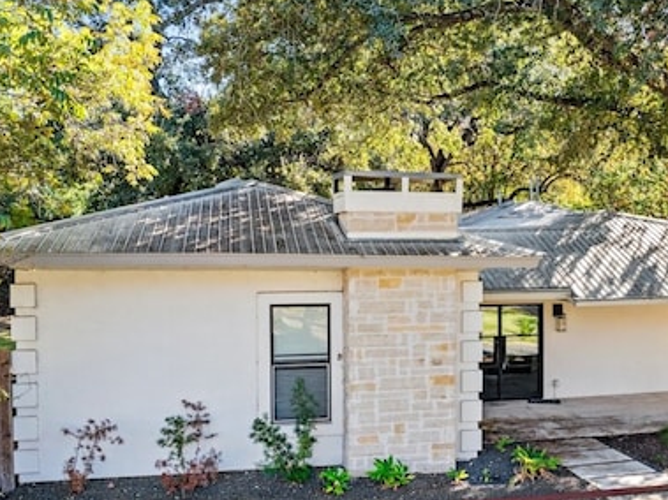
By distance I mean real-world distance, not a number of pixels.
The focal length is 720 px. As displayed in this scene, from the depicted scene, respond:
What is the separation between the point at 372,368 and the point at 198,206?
3.70 meters

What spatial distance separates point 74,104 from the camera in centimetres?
626

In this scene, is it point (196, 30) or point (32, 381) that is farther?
point (196, 30)

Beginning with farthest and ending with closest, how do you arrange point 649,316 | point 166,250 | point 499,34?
point 649,316
point 499,34
point 166,250

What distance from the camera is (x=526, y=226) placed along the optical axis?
1464cm

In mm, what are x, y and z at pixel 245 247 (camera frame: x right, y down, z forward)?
(-1044, -26, 8966)

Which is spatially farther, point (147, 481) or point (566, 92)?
point (566, 92)

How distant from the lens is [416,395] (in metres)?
9.11

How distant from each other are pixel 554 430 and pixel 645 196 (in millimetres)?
12670

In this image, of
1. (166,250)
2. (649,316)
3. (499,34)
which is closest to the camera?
(166,250)

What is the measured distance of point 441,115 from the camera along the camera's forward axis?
1662cm

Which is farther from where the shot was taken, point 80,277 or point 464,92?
point 464,92

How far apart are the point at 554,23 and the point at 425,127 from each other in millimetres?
12567

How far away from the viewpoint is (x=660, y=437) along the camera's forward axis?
34.4 ft

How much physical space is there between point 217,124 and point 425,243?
475 cm

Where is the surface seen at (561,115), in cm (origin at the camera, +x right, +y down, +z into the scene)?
(413, -245, 1287)

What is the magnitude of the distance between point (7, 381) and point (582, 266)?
9.23 meters

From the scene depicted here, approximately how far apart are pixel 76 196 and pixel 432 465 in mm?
11921

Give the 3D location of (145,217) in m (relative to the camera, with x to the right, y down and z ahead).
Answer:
(-2.54, -0.44, 10.29)

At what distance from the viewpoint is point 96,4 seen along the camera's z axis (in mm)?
7106

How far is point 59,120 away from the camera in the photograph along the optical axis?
7314mm

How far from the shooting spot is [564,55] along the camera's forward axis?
40.1ft

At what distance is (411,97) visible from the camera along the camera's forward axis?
1303 cm
